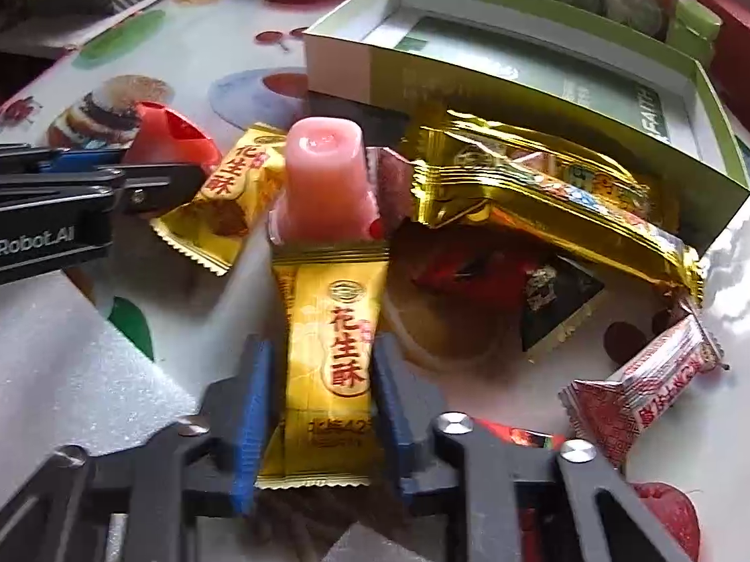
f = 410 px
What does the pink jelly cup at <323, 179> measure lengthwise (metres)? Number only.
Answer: 0.044
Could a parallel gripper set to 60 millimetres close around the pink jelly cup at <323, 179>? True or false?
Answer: true
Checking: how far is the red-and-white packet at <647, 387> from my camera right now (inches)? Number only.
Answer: 3.5
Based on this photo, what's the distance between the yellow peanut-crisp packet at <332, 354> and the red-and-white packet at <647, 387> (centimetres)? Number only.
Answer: 10.0
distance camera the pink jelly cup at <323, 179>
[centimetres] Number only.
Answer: 12.9
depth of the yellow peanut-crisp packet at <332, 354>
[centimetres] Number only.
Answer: 11.1
